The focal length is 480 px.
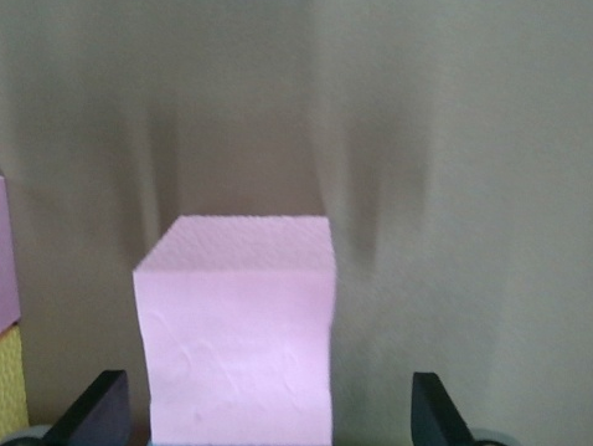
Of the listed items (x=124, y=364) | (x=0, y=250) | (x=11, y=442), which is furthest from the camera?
(x=124, y=364)

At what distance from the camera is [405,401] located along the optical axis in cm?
21.8

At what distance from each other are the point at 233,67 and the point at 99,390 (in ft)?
0.389

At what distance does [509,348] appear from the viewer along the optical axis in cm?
20.9

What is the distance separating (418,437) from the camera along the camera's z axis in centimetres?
14.2

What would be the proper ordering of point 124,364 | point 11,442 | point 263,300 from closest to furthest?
1. point 11,442
2. point 263,300
3. point 124,364

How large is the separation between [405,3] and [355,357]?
14.5 centimetres

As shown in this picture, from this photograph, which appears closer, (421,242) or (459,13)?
(459,13)

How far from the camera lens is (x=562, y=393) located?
215mm

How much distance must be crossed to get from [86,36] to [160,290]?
10.4 centimetres

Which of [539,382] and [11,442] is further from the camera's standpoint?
[539,382]

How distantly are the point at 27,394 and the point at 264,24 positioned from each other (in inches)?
7.66

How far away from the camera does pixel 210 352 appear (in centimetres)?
14.5

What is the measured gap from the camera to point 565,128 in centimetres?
18.3

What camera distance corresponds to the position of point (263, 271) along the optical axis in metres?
0.138

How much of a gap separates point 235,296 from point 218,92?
0.083m

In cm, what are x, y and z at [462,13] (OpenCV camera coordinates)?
(6.0, -7.6, 17.2)

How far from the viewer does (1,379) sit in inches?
7.98

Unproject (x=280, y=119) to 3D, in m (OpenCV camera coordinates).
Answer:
(-0.006, -0.040, 0.184)

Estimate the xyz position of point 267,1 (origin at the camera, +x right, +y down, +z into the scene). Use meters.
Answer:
(-0.011, -0.080, 0.173)

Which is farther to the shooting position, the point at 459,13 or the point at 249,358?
the point at 459,13

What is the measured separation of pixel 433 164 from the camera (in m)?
0.188

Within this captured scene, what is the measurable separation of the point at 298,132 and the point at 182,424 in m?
0.110
